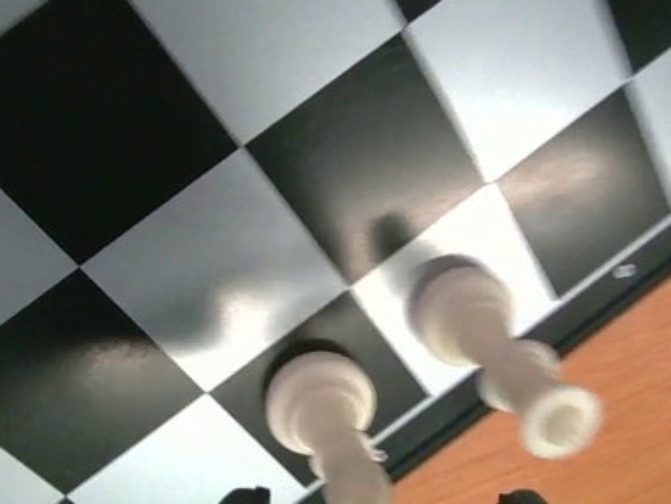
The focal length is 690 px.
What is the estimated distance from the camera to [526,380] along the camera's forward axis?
3.95 inches

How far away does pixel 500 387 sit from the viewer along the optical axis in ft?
0.343

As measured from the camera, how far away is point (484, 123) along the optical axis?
117 millimetres

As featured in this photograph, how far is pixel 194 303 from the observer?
0.115 metres

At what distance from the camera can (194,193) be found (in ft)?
0.357

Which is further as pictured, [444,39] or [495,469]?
[495,469]

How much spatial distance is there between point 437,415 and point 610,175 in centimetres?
5.8

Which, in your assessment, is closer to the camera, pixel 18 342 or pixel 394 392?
pixel 18 342

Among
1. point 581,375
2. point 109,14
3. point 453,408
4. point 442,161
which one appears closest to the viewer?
point 109,14

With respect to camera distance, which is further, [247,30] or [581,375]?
[581,375]

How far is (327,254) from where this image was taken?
11.8 cm

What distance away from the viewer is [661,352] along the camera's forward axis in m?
0.172

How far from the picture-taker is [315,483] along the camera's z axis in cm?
13.6

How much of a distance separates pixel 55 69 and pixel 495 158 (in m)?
0.071

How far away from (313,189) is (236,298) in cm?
2.3

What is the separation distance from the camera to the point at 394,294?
0.125 metres

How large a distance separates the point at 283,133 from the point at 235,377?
0.145 ft

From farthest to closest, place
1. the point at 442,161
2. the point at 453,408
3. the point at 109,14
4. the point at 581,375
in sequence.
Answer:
1. the point at 581,375
2. the point at 453,408
3. the point at 442,161
4. the point at 109,14

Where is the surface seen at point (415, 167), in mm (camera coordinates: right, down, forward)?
(14, -14, 117)

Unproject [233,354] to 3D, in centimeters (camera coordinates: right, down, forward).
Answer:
(-1.8, 1.8, 12.1)

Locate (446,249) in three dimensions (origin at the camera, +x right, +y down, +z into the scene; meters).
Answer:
(0.020, 0.000, 0.124)

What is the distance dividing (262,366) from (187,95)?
1.92 inches
